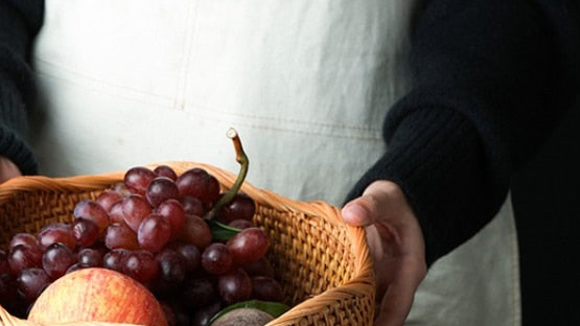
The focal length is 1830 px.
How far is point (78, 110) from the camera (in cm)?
151.6
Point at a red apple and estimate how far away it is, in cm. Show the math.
Location: (97, 300)
Edge pixels: (37, 298), (160, 304)
Span in the image = sqrt((160 - 37)^2 + (304 - 298)^2) = 123 px
Physical span: about 7.3 cm
Depth = focal length * physical span / span in the image = 1830 * 7.3 / 123 = 108.6 cm
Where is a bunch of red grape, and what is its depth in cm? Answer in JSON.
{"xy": [146, 247], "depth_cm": 113.4}
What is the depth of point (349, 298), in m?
1.058
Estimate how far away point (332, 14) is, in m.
1.463
